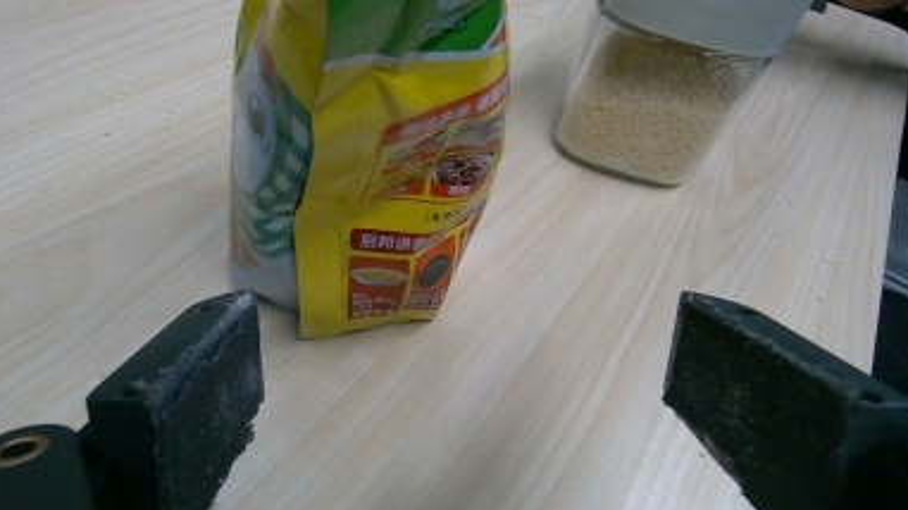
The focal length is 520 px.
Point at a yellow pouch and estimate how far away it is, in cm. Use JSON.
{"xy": [372, 77], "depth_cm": 9.2}
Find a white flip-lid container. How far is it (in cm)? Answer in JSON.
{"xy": [737, 27], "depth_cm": 18.5}
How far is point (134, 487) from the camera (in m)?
0.06
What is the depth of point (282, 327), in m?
0.17
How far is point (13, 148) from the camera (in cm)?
20.6
